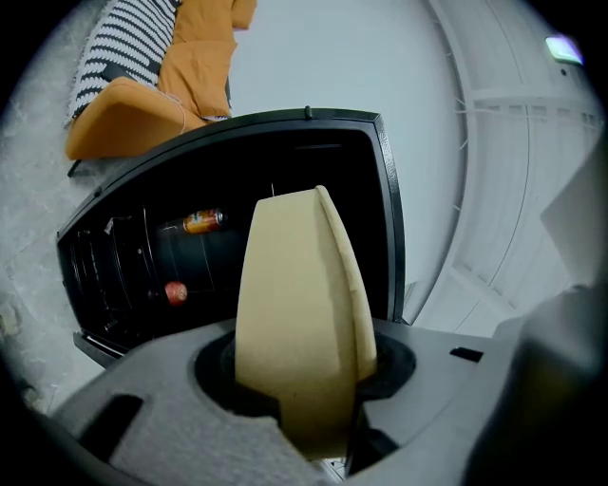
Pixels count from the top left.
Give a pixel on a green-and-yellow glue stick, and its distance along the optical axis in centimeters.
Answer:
I can't find the green-and-yellow glue stick in this picture.
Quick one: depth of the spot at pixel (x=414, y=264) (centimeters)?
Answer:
Maybe 137.4 cm.
